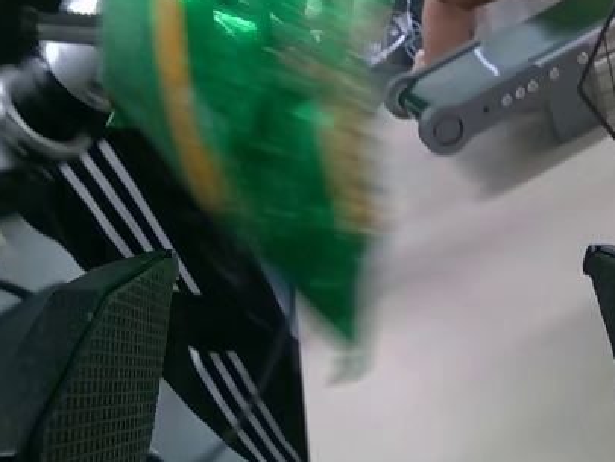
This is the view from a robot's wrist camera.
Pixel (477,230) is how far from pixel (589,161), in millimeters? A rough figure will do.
94 millimetres

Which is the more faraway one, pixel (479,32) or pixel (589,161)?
pixel (479,32)

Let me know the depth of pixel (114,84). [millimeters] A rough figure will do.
150 millimetres

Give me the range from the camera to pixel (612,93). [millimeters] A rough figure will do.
449 millimetres

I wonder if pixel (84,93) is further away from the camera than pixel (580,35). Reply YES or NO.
NO

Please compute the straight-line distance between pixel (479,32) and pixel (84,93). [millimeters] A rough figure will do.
733 millimetres

